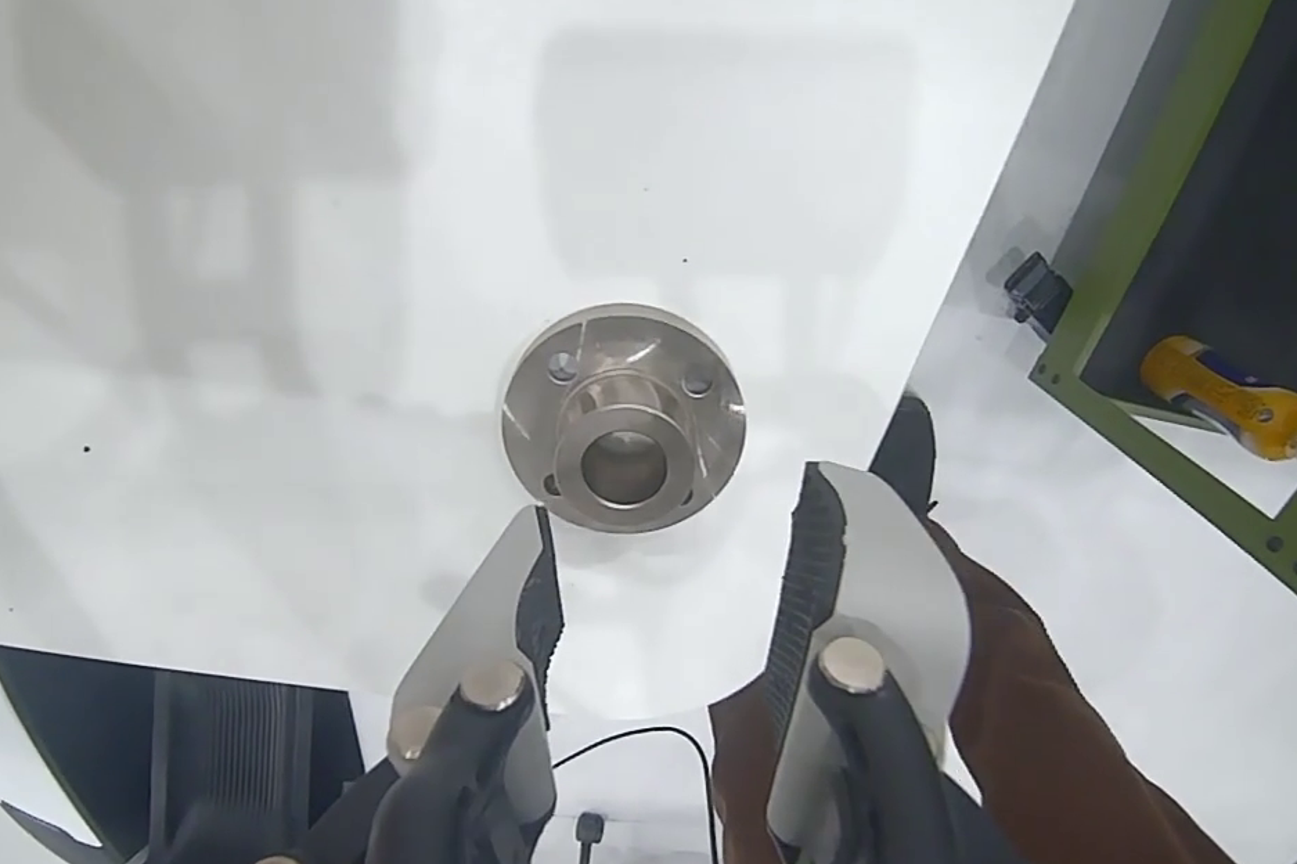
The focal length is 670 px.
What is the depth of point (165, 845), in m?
0.646
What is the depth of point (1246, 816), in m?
1.471
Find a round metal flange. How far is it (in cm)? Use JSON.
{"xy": [622, 409], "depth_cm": 13.4}
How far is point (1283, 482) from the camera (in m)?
0.935
